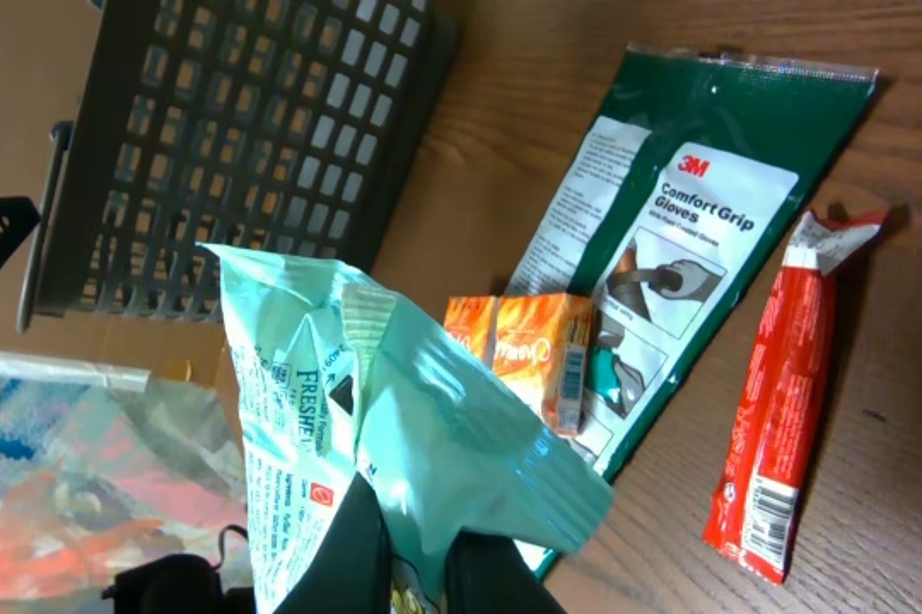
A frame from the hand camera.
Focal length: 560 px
| gripper line to the little barcode at x=770, y=514, vertical (wrist cam) (meters) | down: 0.09 |
| pre-approach end effector alignment for the pale teal packet at x=371, y=398 (meters) | left: 0.01, then up: 0.02 |
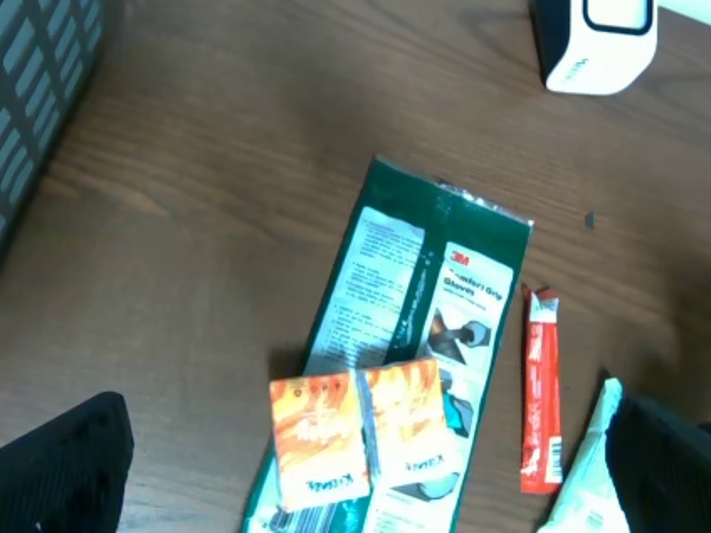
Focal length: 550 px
| gripper line to the red packet at x=542, y=434, vertical (wrist cam) (meters) | down: 0.24 |
